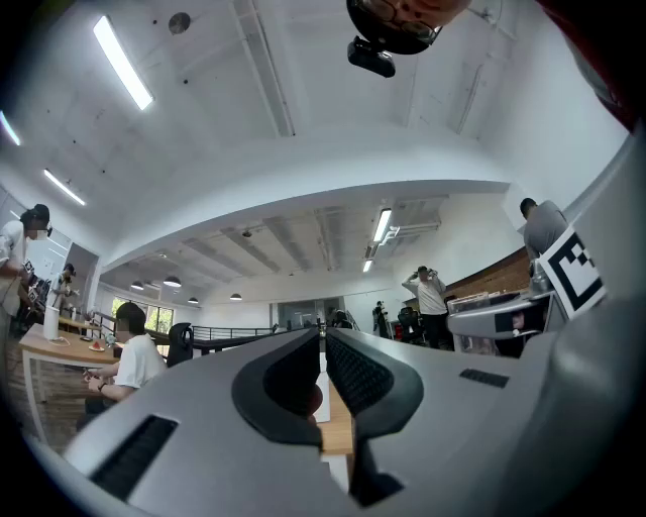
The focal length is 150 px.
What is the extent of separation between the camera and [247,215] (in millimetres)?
1365

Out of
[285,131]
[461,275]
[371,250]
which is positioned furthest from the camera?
[371,250]

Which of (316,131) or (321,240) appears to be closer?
(316,131)

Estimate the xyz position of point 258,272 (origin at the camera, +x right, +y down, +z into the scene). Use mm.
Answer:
(-2867, 825, 6715)

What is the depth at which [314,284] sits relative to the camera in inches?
247.38

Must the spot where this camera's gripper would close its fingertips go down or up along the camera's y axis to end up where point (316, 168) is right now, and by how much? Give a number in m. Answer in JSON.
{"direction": "up", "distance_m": 0.899}

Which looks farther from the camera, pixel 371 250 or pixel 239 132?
pixel 371 250

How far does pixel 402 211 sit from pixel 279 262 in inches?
191.93

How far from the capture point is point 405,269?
515.0cm

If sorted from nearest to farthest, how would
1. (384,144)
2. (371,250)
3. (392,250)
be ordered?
1. (384,144)
2. (371,250)
3. (392,250)

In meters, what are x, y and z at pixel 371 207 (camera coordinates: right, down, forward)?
(1.171, -1.082, 3.343)

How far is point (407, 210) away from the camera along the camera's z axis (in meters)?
3.16

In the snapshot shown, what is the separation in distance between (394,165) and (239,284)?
7251 millimetres

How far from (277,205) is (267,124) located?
1.53 meters

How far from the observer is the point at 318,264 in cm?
641.4

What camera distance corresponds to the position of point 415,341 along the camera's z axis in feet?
10.96

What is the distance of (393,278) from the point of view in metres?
6.01

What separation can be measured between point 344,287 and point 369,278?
1120mm

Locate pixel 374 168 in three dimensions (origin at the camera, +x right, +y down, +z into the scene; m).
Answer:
(0.501, -0.804, 1.269)

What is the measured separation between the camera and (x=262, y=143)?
6.025ft

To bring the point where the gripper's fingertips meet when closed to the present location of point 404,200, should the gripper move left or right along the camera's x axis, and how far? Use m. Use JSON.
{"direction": "right", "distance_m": 1.582}

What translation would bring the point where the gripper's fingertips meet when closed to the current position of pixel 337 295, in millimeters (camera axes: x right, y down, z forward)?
(655, 1608, 5904)

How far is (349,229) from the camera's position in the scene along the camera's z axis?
13.611 feet

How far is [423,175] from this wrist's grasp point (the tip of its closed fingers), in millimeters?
1615

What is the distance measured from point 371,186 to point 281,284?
5.94 meters

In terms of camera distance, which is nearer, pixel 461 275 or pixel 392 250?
pixel 461 275

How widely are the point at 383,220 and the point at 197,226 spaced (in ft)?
9.97
